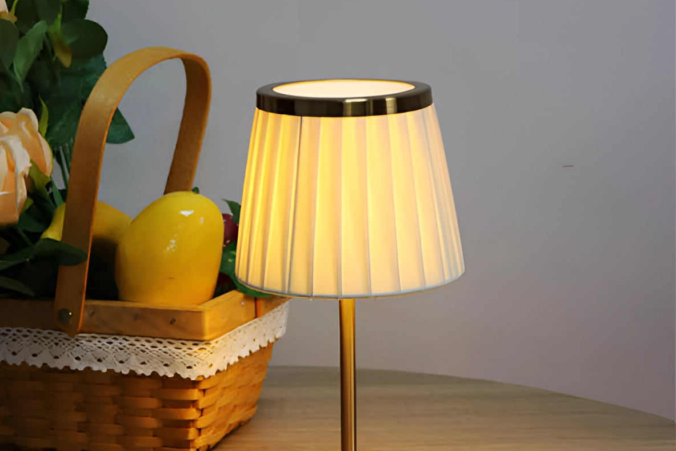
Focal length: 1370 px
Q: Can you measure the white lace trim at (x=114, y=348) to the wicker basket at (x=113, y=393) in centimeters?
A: approx 3.2 centimeters
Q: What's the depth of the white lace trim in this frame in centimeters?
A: Around 83.4 centimeters.
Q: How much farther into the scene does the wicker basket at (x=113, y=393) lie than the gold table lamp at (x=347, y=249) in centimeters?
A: Around 12.7 centimeters, I think.
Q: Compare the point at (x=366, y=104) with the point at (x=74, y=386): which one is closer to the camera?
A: The point at (x=366, y=104) is nearer the lens.
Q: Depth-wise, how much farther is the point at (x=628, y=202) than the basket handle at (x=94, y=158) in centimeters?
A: by 31.2 centimeters
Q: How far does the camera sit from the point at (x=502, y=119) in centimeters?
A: 110.0 centimeters.
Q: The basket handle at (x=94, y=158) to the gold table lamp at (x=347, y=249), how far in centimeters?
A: About 17.7 centimeters, straight-line.
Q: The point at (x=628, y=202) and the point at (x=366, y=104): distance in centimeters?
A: My estimate is 47.2 centimeters.
